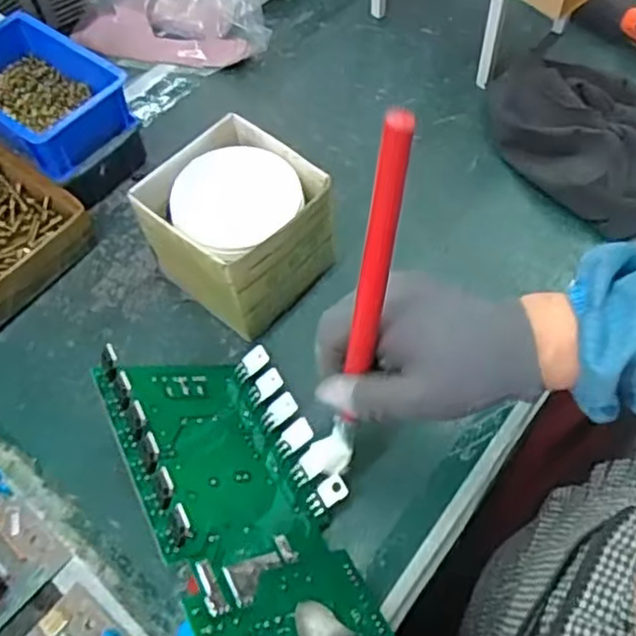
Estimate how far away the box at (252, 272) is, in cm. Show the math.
Edge pixels: (170, 158), (306, 292)
True size ≈ 14.8 cm
Apparent size = √((306 - 170)² + (292 - 158)²) = 191 px
Focal length ≈ 670 px
Depth = focal length · true size / apparent size = 670 · 14.8 / 191 = 51.9 cm
